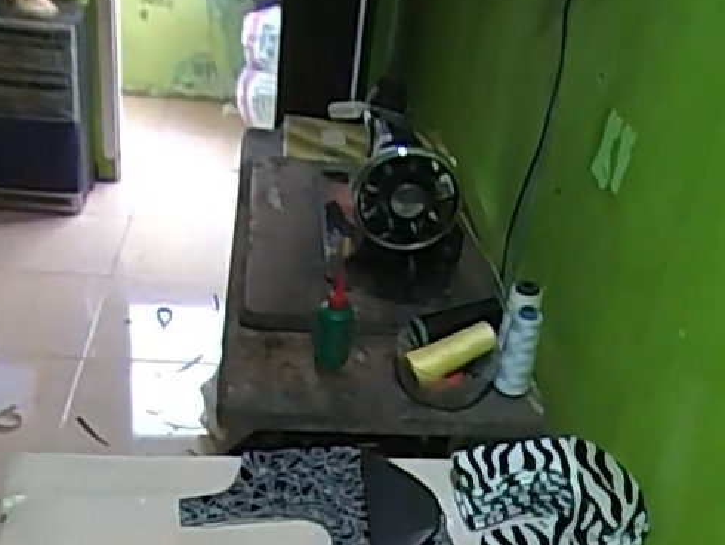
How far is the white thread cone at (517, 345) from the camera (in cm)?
104.1
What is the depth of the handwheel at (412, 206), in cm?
109.3
